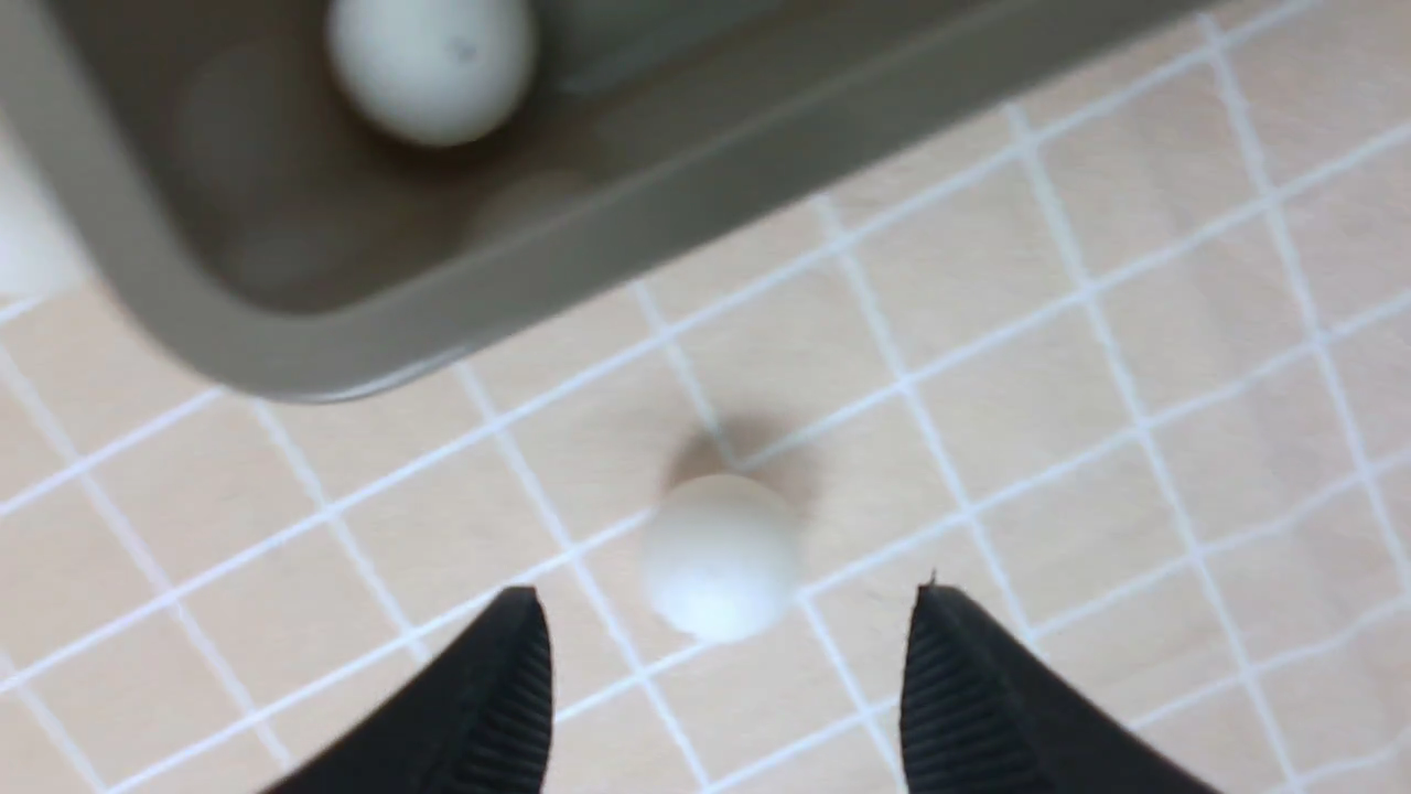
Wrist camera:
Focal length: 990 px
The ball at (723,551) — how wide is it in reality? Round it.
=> 4 cm
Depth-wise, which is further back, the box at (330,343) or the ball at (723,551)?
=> the ball
